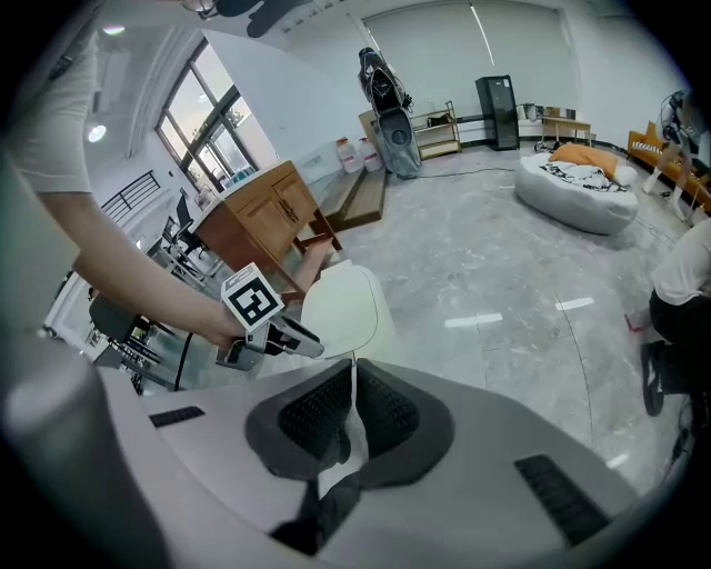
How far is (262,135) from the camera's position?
101.67 inches

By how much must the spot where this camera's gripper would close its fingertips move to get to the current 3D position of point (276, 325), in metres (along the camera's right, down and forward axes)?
(-0.116, 0.015, 0.133)

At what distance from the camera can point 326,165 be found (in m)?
2.62

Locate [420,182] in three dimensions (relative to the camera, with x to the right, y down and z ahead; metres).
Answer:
(0.700, -1.076, 1.632)

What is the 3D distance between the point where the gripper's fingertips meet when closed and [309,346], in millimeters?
202

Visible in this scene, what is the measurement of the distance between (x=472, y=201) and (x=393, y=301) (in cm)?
103.6

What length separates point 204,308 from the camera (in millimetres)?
194

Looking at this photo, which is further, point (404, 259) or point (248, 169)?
point (248, 169)

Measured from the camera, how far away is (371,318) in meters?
0.34

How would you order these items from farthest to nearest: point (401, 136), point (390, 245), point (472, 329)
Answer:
point (401, 136) > point (390, 245) > point (472, 329)

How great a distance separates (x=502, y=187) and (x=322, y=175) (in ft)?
9.14

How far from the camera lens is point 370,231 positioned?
4.438ft

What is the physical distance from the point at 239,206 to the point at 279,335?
61.4cm

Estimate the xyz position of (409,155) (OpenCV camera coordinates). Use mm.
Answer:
(653, -1558, 1752)

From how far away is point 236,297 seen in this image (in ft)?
0.66

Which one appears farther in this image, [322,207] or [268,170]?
[322,207]

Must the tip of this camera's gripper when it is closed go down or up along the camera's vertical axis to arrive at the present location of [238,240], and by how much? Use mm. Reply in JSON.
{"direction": "up", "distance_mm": 237}

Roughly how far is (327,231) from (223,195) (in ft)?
2.54

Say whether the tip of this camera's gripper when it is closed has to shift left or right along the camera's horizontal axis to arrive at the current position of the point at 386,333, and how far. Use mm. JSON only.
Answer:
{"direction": "right", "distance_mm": 67}

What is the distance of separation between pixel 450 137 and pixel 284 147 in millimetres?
2870

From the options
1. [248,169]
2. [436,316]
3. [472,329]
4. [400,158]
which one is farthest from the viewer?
[248,169]

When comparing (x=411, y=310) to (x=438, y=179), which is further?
(x=438, y=179)

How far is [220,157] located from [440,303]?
17.919ft

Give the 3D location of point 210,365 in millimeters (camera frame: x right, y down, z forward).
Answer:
(-752, 434, 652)

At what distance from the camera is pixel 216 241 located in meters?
0.70

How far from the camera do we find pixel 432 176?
5.401 feet

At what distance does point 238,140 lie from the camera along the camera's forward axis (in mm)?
2656
